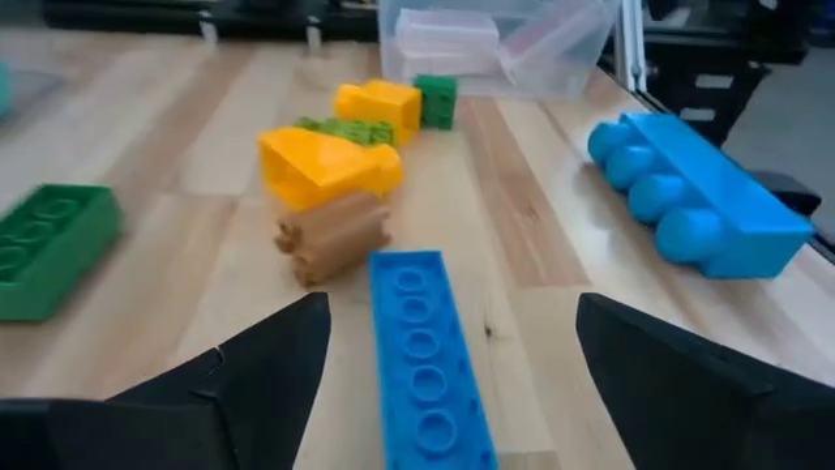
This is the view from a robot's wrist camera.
Tell me the sideways offset of the green brick at pixel (46,248) relative to the end effector. Use a full sentence.
Laterally, the green brick at pixel (46,248) lies away from the gripper tips by 15.8 cm to the left.
Is the long flat blue brick at pixel (425,359) less than 9 cm from where the fingers end?
Yes
How far must the end effector move forward until its tips are level with the green brick at pixel (46,248)? Use a full sentence.
The along-axis distance from the fingertips to the green brick at pixel (46,248) works out to 5.7 cm.
